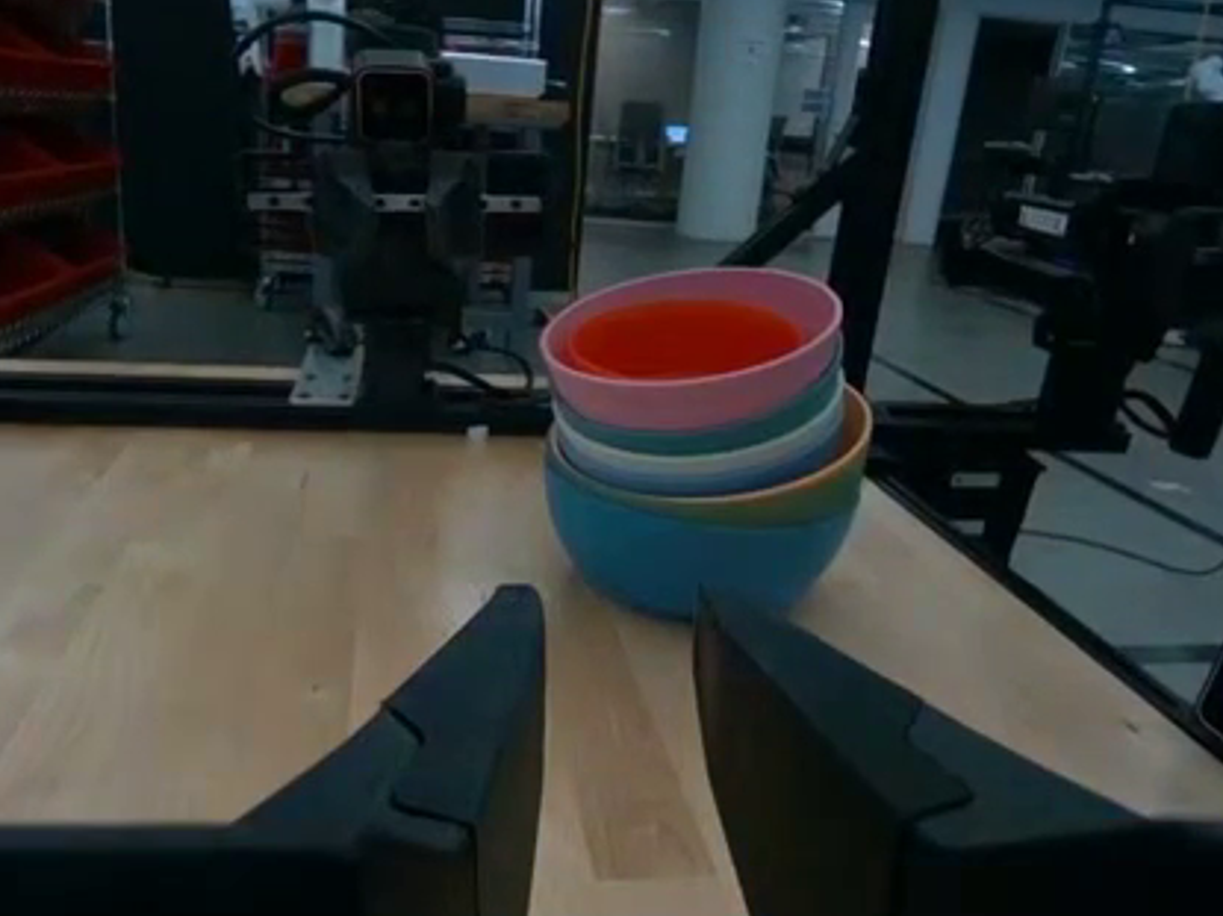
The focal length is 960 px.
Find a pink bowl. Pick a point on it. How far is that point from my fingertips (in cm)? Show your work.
Where the fingertips would meet: pixel (632, 630), depth: about 11.0 cm
Pink bowl: pixel (723, 399), depth: about 42.6 cm
Forward = object depth - fingertip depth = 42.6 - 11.0 = 31.6 cm
Right of the fingertips: about 7.0 cm
Down from the fingertips: about -4.8 cm
Distance = sqrt(forward^2 + right^2 + down^2) = sqrt(31.6^2 + 7.0^2 + (-4.8)^2) = 32.7 cm
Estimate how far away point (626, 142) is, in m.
5.503
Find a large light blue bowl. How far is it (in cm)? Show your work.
Position in the image: (643, 555)
Edge pixels: (557, 533), (819, 571)
Apparent size = sqrt((819 - 557)^2 + (571 - 533)^2) = 265 px
Actual size: about 13.4 cm
Depth = focal length * actual size / apparent size = 960 * 13.4 / 265 = 48.5 cm
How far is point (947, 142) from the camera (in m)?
5.282
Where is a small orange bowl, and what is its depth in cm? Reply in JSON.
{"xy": [670, 337], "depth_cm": 53.8}
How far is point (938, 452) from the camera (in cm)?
82.2
